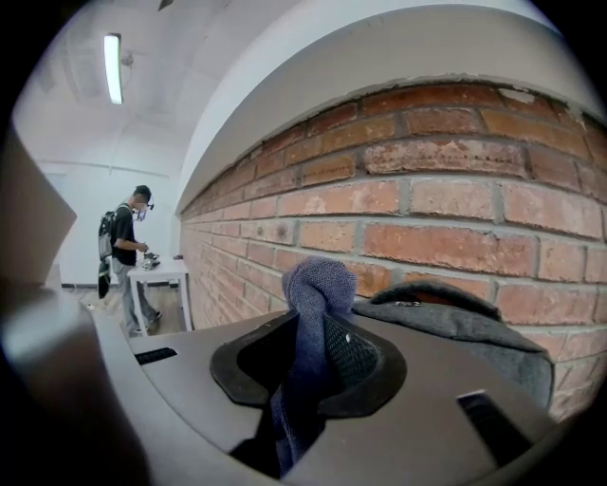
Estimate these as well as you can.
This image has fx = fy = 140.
Need the closer of point [298, 184] and the blue cloth at [313, 352] to the camera.
the blue cloth at [313, 352]
I need to know if point [246, 215] is closer than 25 cm to the camera.
Nope.
I want the one farther from the camera, point [245, 231] or point [332, 224].
Point [245, 231] sits farther back.
Need to know the nearer one: point [315, 293] or point [286, 205].
Point [315, 293], by the look of it.
For this image, determine the depth of point [252, 152]. [centimetres]
I'd estimate 40.3 cm.
